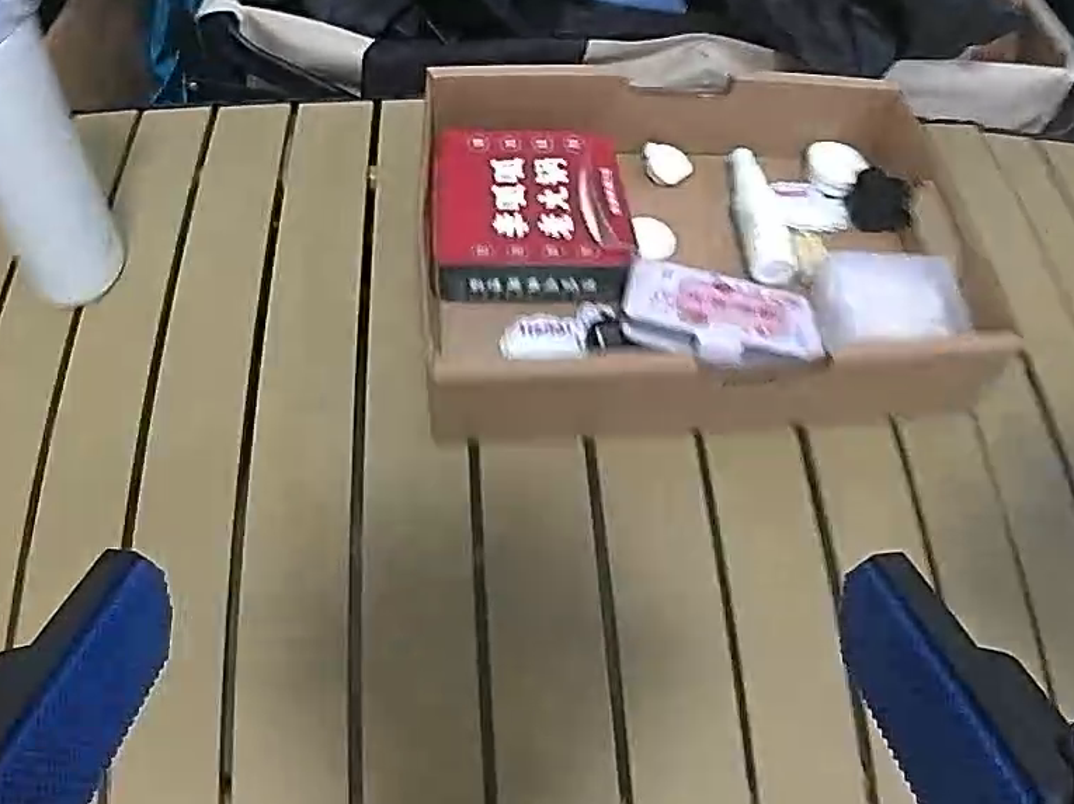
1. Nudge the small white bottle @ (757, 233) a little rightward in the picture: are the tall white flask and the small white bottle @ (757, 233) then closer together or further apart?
Further apart
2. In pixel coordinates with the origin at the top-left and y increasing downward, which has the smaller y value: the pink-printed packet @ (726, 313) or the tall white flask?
The tall white flask
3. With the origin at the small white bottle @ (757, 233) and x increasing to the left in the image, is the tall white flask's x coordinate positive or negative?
Positive
